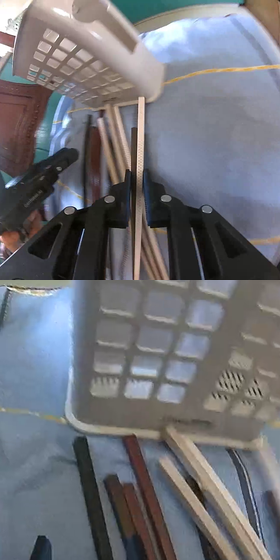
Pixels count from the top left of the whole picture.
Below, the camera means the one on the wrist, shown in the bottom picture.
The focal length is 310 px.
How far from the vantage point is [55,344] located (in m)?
0.202

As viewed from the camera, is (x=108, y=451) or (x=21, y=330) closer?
(x=108, y=451)

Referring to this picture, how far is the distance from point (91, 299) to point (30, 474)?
0.081 meters

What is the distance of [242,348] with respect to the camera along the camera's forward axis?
0.131m

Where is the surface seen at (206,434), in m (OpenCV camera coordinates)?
(0.038, 0.007, 0.171)

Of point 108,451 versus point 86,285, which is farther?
point 108,451

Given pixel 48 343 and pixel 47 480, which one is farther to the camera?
pixel 48 343

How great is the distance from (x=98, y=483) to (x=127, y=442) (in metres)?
0.028

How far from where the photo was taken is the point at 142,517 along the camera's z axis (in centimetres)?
13.1

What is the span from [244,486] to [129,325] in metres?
0.112

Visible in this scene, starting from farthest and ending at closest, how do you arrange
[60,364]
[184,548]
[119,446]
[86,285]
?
[60,364] → [119,446] → [184,548] → [86,285]

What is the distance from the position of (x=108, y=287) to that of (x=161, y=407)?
6.4 cm

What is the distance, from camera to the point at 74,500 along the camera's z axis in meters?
0.128

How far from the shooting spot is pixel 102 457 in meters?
0.147

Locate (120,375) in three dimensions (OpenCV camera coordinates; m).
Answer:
(-0.008, -0.020, 0.134)

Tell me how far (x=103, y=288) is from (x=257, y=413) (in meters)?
0.109

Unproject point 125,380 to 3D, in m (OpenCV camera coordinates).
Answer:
(-0.006, -0.018, 0.136)

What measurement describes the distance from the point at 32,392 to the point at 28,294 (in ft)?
0.398

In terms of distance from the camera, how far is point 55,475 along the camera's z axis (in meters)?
0.134

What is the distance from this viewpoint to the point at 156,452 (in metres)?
0.159

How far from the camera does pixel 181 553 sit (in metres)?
0.129

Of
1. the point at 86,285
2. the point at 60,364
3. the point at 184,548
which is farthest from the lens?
the point at 60,364

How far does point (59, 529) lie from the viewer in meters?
0.118
